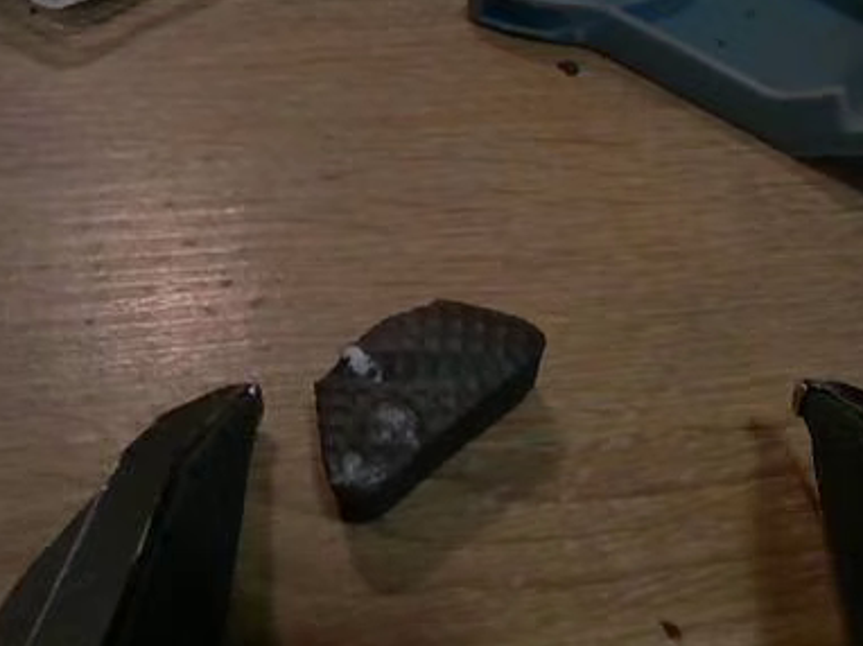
Estimate the dark textured chip's real width, not how big it looks in the image. (in centimeters)
Don't guess: give 'N/A' if it isn't shown. -> 1.7 centimetres.
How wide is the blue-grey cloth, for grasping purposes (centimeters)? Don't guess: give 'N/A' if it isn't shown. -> N/A
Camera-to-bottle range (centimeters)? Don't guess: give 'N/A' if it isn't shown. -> N/A
